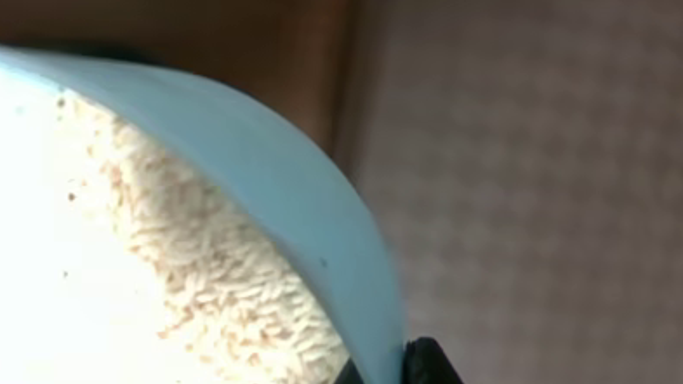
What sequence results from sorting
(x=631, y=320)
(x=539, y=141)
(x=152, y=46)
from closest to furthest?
(x=152, y=46) < (x=539, y=141) < (x=631, y=320)

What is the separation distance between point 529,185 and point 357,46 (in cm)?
9.5

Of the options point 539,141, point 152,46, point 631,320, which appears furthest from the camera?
point 631,320

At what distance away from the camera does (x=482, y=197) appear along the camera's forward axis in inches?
9.42

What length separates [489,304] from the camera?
9.85 inches

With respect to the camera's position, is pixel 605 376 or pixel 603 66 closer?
pixel 603 66

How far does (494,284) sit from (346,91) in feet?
0.352

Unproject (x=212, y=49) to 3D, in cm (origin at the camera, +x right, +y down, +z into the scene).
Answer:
(-4.8, -5.4, 21.6)

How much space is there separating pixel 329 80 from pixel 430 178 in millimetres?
58

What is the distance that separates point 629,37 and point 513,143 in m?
0.069

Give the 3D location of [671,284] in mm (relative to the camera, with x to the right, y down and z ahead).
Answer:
(159, 44, 259)

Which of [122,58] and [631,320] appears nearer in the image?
[122,58]

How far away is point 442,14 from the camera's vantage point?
22.1 cm

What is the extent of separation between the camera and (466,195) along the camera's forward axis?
0.782 ft

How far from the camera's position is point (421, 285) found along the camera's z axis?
0.244 metres

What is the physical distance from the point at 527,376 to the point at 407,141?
12.6 cm

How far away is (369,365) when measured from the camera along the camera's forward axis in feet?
0.249

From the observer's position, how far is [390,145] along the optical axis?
23.0 cm

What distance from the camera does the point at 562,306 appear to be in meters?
0.255

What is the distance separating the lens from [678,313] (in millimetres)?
263

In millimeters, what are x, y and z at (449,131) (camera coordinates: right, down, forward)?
(45, -25, 232)

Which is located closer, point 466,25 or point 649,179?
point 466,25

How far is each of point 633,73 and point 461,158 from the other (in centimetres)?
8.6
